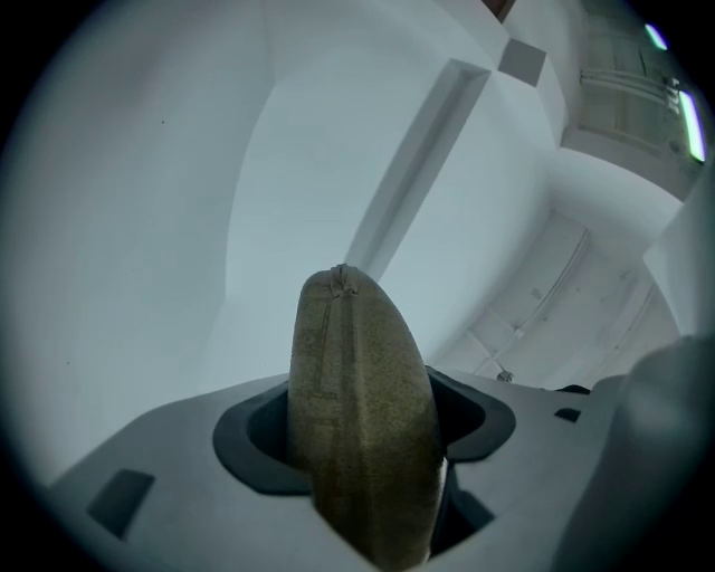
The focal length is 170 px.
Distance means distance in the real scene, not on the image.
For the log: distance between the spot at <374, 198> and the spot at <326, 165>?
~26.8 centimeters

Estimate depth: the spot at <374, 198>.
~75.9 centimeters

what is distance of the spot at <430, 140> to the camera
~64.5 centimeters

